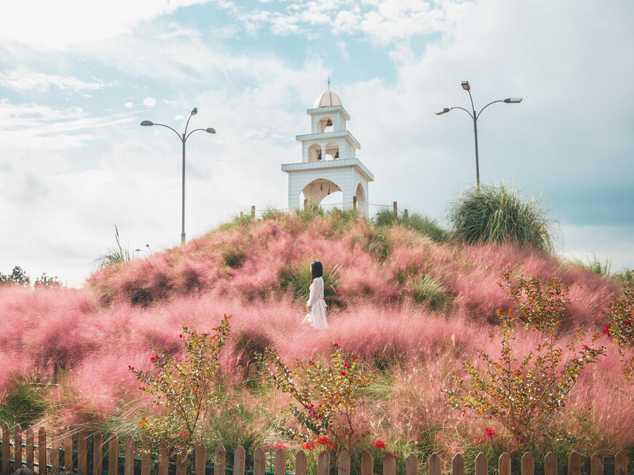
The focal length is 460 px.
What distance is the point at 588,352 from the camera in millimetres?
5049

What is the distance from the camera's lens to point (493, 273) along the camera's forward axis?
12.3 meters

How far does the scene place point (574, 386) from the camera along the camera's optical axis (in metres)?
5.65

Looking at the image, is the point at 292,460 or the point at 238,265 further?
the point at 238,265

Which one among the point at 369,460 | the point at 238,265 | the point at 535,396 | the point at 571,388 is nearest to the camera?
the point at 369,460

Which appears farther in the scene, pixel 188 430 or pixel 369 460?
pixel 188 430

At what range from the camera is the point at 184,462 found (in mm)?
4317

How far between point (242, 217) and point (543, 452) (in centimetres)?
1508

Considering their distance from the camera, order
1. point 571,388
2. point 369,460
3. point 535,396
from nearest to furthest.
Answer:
point 369,460
point 535,396
point 571,388

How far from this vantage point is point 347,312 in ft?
33.9

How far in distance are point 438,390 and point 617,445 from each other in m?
1.79

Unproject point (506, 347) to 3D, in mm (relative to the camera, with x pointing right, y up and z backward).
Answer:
(2114, -1231, -5187)

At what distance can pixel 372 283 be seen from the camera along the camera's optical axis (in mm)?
11325

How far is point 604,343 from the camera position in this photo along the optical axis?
7965 mm

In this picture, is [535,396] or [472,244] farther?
[472,244]

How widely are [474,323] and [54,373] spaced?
7.67 meters

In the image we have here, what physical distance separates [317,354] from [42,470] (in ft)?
11.6

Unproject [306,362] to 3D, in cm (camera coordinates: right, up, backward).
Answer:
(-15, -177, -656)

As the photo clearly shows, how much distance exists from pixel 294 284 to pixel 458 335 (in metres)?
5.35

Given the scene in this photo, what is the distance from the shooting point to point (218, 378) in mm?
6312

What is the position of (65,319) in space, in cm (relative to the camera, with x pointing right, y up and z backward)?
(-490, -160, -896)

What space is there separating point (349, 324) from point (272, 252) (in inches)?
251

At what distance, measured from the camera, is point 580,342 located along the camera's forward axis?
8.13 meters
